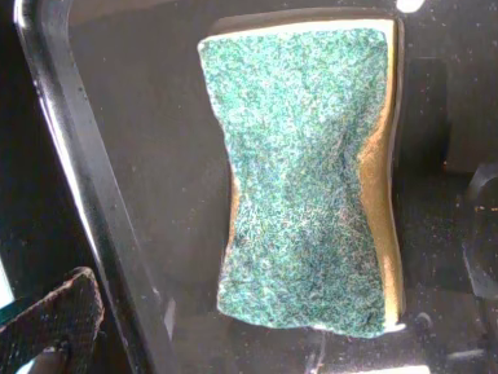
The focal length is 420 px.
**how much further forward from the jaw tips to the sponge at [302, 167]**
The approach depth from the fingertips to the sponge at [302, 167] is about 3.4cm.

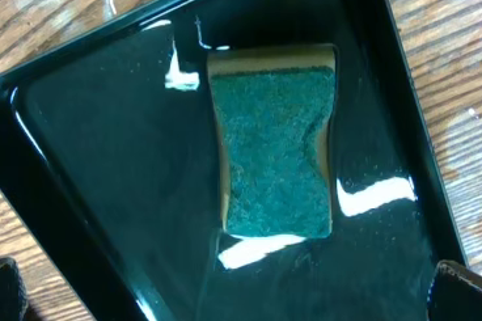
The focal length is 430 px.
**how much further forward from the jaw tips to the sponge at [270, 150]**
The approach depth from the fingertips to the sponge at [270, 150] is about 10.0cm.

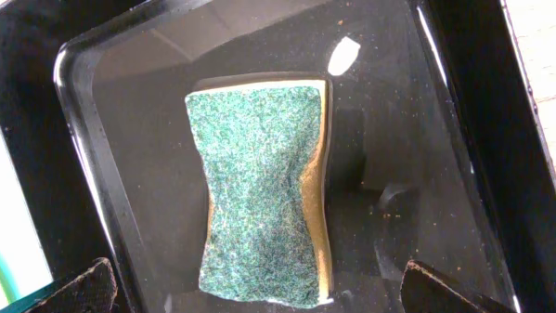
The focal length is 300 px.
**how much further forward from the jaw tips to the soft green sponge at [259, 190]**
The approach depth from the fingertips to the soft green sponge at [259, 190] is about 3.4cm.

